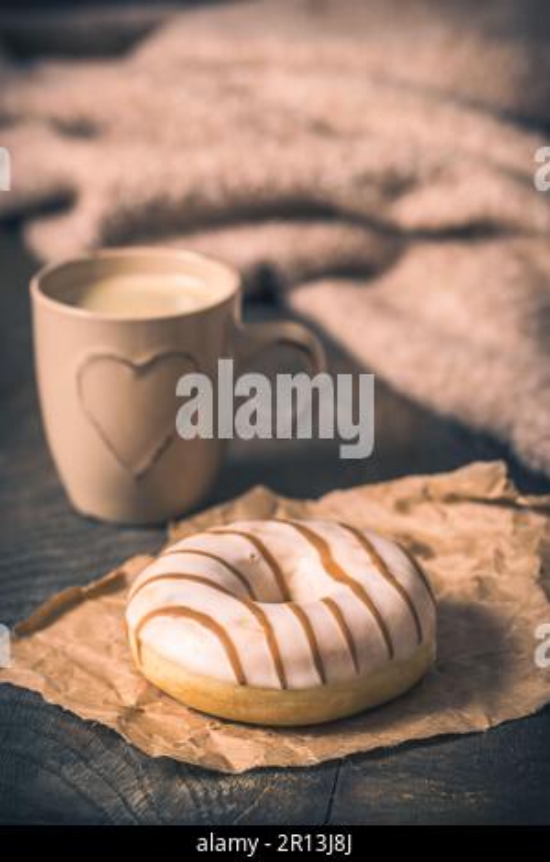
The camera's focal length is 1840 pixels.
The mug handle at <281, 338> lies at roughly 70.6 cm from the camera.
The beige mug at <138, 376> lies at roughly 66.6 cm from the camera.
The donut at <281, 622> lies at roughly 57.7 cm from the camera.
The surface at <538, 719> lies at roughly 58.3 cm from the camera.
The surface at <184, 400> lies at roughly 67.6 cm from the camera.
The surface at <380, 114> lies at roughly 88.9 cm from the camera.
